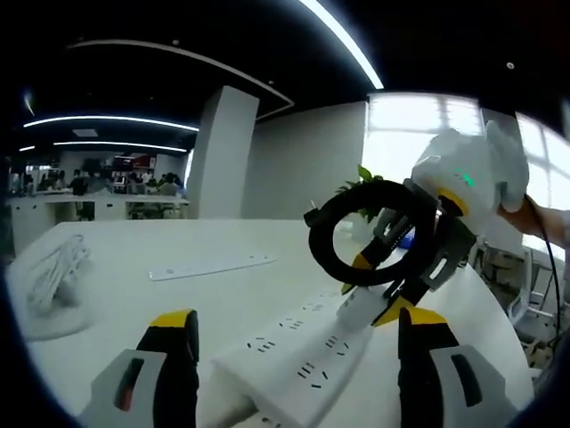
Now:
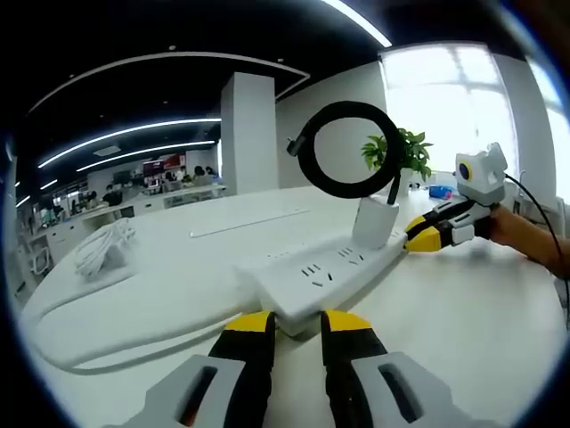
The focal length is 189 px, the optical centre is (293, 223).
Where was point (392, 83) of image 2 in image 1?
[374, 125]
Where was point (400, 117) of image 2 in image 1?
[374, 160]
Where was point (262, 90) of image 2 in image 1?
[245, 109]
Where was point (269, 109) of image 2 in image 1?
[247, 130]
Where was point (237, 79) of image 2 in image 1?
[224, 93]
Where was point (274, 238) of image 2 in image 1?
[245, 300]
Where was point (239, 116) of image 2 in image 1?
[216, 131]
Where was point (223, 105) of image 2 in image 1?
[204, 116]
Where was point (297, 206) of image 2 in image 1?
[264, 250]
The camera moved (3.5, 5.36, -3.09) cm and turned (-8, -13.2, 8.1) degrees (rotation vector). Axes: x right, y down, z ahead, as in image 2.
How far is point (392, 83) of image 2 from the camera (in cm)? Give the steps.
In image 1: (374, 125)
Lens distortion: too large to triangulate
Depth ≈ 171.3 cm
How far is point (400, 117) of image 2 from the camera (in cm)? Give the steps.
In image 1: (374, 160)
Lens distortion: too large to triangulate
Depth ≈ 181.8 cm
